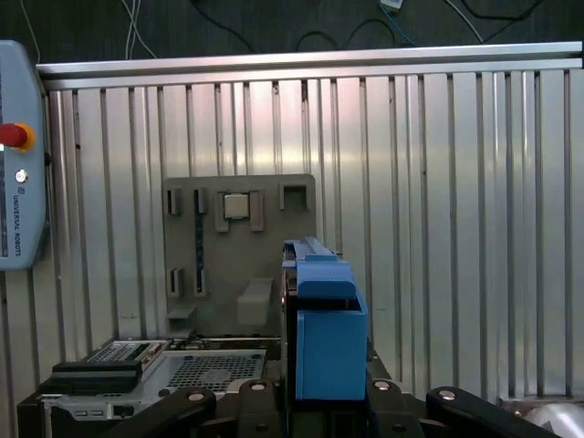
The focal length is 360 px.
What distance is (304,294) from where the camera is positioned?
11.0 centimetres

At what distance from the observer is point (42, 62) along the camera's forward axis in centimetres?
134.2

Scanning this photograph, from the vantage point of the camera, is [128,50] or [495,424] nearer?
[495,424]

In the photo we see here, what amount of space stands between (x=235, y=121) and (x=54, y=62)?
1254 mm

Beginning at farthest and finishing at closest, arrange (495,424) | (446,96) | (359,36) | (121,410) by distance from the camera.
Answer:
1. (359,36)
2. (446,96)
3. (121,410)
4. (495,424)

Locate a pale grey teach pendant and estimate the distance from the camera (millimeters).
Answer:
[14,164], 464 millimeters

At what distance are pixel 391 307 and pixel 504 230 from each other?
191mm

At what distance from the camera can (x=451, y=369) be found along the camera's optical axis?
510 millimetres

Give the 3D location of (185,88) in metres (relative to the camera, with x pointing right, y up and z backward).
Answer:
(-0.144, 0.186, -0.499)

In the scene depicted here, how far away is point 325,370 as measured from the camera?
0.354ft

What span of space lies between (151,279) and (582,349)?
2.021 ft

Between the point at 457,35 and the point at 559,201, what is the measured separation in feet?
3.522

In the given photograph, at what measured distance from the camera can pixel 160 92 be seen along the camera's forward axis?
50.2 centimetres

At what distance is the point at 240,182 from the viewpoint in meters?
0.493

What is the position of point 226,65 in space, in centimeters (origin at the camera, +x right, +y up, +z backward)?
(-8.6, 21.6, -49.4)

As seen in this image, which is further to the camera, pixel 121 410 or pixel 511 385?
pixel 511 385

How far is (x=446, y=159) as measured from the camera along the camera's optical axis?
49.9 cm

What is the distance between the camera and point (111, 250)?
50.7cm
